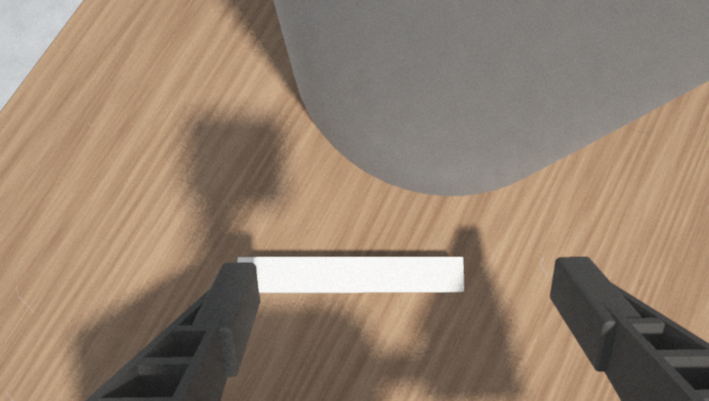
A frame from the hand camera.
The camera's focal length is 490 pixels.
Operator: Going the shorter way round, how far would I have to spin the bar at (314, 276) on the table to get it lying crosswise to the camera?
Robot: 0°
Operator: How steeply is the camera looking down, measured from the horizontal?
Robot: 78°
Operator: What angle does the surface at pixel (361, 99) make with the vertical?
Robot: 2°
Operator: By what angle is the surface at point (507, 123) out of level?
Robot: 88°
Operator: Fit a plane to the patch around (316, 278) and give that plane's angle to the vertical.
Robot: 90°
